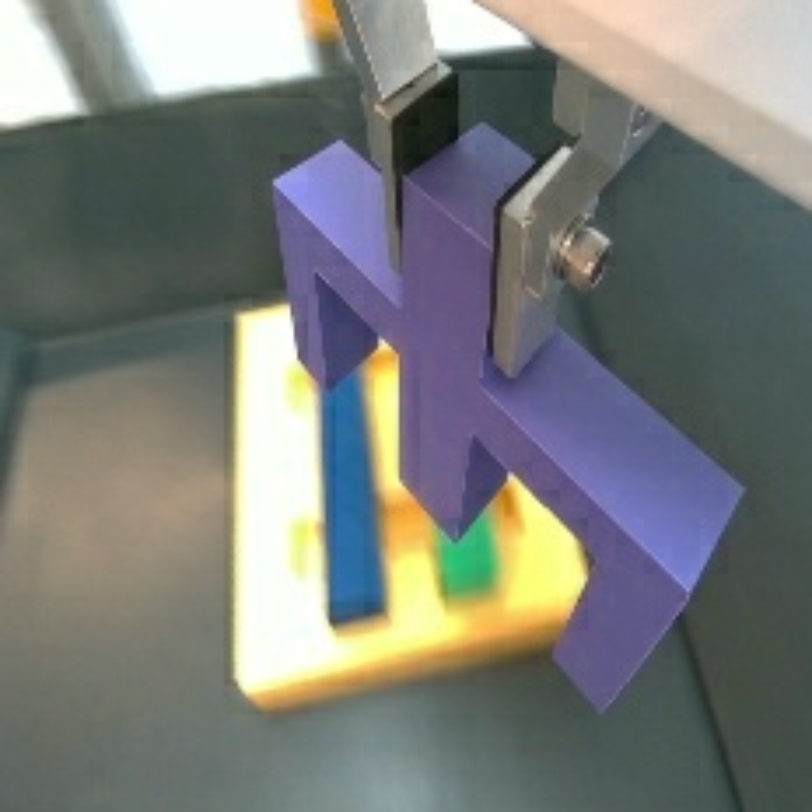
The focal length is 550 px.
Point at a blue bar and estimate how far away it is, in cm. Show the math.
Position in the image: (351, 502)
Edge pixels: (327, 501), (373, 498)
Apparent size = sqrt((373 - 327)^2 + (501 - 498)^2) = 46 px
Actual size: about 3.0 cm
Depth = focal length * actual size / apparent size = 550 * 3.0 / 46 = 35.9 cm
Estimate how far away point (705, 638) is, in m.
0.38
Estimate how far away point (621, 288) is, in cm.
49.0
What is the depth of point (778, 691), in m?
0.34
